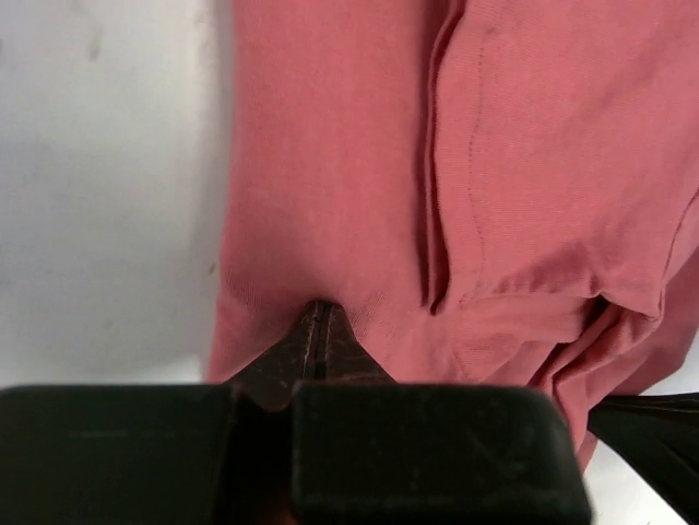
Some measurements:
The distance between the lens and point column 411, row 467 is 0.031 metres.
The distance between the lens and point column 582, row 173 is 0.172 metres.
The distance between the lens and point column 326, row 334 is 0.112 metres.
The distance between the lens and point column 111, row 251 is 0.115 metres.
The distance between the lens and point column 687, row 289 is 0.239 metres.
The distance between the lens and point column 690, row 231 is 0.217 metres.
